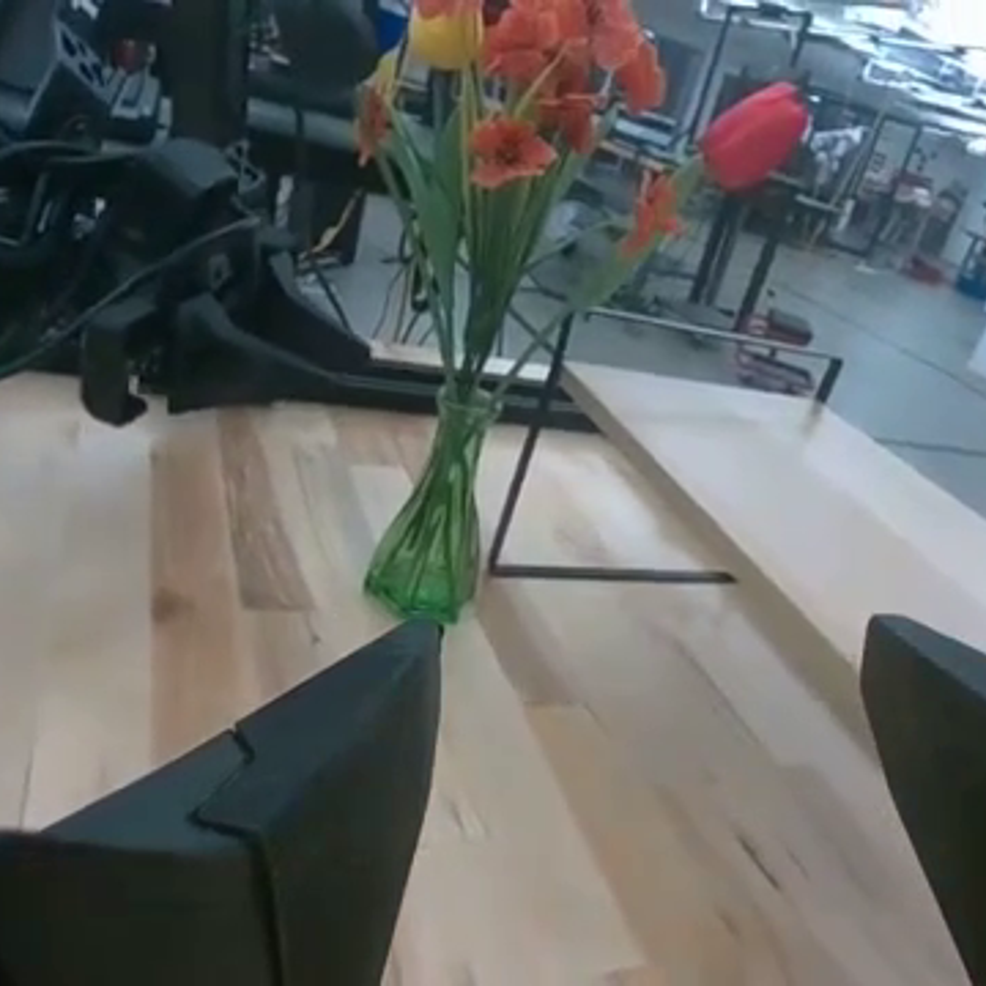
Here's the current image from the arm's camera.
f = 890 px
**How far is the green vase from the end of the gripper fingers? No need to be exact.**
0.41 metres

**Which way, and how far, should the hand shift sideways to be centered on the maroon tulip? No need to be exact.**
Right by 0.07 metres

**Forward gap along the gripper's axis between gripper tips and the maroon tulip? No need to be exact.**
0.32 metres

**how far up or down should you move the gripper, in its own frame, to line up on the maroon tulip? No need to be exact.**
Up by 0.07 metres

